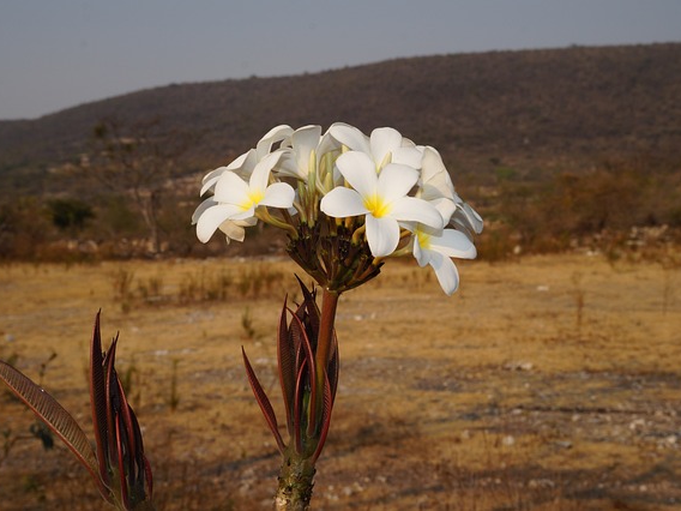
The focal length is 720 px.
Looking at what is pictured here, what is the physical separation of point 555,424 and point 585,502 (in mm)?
1174

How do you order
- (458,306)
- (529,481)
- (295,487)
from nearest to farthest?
(295,487), (529,481), (458,306)

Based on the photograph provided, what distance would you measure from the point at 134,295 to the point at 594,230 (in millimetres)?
9969

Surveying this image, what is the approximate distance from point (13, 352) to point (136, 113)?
180 ft

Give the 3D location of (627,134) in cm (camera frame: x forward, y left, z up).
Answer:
(4162, -1669, 701)

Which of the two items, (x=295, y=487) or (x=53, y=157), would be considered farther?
(x=53, y=157)

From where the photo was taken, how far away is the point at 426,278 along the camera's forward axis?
10.3 metres

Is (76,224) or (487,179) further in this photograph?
(487,179)

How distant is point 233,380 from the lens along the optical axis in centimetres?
569

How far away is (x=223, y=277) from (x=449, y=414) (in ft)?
18.9

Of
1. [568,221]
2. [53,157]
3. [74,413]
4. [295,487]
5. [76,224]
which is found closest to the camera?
[295,487]

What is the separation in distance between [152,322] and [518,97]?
147ft

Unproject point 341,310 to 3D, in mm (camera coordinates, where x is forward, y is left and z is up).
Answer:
(8430, -7, -639)

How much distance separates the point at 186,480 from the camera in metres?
3.69

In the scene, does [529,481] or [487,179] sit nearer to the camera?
[529,481]

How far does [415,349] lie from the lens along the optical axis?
6.48m

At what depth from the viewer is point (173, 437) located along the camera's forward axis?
4.48 meters

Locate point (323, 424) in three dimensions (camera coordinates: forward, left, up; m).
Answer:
(1.03, 0.02, -0.24)

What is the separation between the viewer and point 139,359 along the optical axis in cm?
634

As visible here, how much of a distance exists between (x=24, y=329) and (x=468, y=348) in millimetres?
4740

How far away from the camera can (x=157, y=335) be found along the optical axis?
23.9ft

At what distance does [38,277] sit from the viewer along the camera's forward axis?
11793mm

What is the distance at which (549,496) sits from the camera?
136 inches
